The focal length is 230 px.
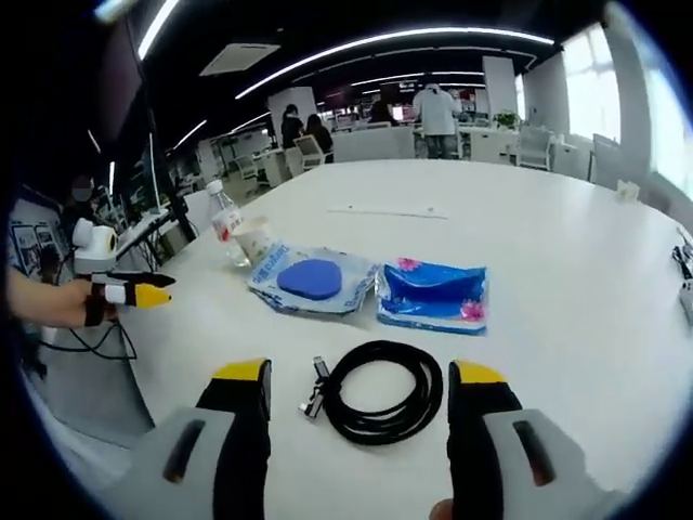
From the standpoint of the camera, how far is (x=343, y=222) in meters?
0.49

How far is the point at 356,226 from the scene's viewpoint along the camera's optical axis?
1.538 feet

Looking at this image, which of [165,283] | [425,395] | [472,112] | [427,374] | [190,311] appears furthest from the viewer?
[472,112]

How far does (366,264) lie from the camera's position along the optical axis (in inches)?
13.16

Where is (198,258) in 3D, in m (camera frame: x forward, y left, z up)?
(0.508, 0.427, 0.014)

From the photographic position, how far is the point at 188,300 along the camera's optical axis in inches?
14.08

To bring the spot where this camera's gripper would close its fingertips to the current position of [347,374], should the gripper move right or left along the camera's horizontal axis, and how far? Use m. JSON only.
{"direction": "left", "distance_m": 0.021}

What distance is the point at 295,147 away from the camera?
3.04 metres

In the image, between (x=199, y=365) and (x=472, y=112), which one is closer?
(x=199, y=365)

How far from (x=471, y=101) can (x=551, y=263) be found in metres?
5.39

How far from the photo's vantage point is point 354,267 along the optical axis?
0.34 meters

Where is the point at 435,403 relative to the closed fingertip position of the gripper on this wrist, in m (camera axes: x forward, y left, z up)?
(0.033, -0.056, -0.064)

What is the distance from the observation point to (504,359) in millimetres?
182

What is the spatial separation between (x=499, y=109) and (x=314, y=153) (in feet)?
13.50

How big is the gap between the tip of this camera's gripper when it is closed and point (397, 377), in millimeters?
93

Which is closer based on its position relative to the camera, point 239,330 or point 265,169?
point 239,330

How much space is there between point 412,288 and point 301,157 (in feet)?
11.11

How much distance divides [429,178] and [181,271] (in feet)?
2.56

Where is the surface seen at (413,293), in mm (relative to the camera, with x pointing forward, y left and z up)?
(262, -66, -35)

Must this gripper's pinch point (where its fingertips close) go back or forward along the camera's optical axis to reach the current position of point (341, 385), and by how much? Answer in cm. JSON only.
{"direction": "forward", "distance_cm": 7.2}

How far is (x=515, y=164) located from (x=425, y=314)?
3116 millimetres

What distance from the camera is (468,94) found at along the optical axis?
3.56 metres

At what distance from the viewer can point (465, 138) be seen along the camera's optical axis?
2.43m

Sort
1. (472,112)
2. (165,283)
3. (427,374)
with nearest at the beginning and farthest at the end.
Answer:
(427,374) < (165,283) < (472,112)

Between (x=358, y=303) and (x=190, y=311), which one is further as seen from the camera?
(x=190, y=311)

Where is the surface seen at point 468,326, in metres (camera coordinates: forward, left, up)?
(0.221, -0.121, -0.069)

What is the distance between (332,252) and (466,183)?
48.5cm
